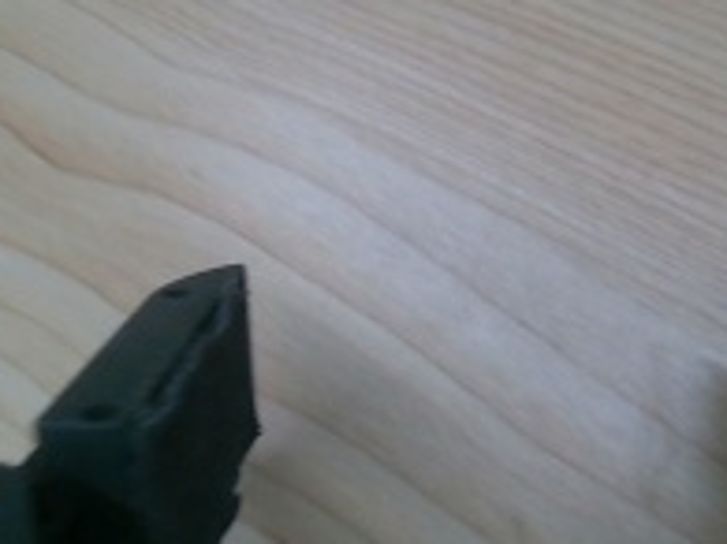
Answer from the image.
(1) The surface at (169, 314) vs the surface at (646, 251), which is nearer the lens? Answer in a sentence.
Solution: Of the surface at (169, 314) and the surface at (646, 251), nearest the camera position is the surface at (169, 314).
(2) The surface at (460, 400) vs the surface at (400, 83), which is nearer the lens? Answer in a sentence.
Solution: Of the surface at (460, 400) and the surface at (400, 83), nearest the camera position is the surface at (460, 400).
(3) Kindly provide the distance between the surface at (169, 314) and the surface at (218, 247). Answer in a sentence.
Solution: The distance separating the surface at (169, 314) and the surface at (218, 247) is roughly 0.047 m.
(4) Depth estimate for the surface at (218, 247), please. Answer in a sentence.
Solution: The distance from the camera to the surface at (218, 247) comes out to 0.127 m.
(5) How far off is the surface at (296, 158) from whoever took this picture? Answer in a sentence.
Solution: In this image, the depth of the surface at (296, 158) is roughly 0.134 m.
